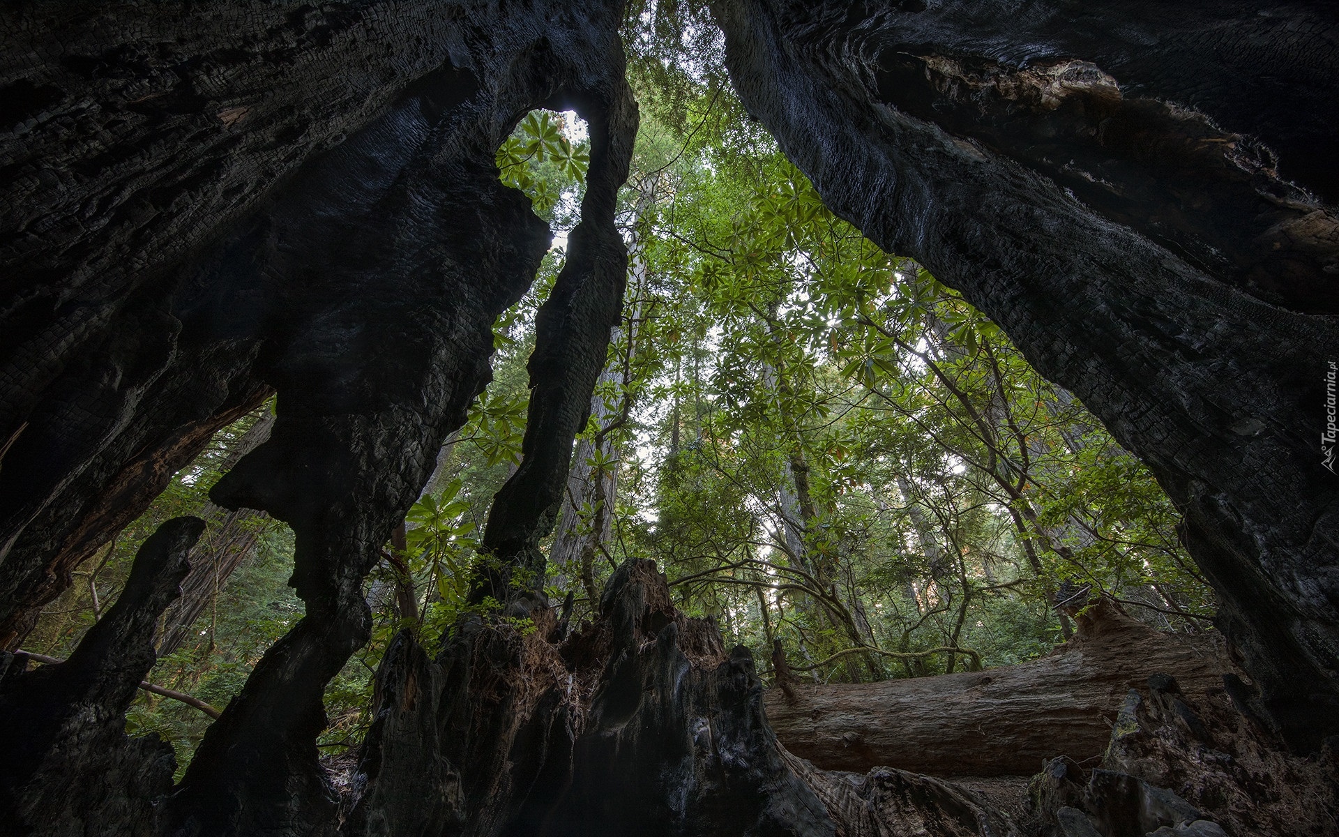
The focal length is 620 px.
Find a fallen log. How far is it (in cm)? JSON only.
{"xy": [992, 706], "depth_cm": 421.1}
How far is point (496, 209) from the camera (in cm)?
327.1
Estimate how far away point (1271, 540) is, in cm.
212.3
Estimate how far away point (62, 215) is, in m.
1.97
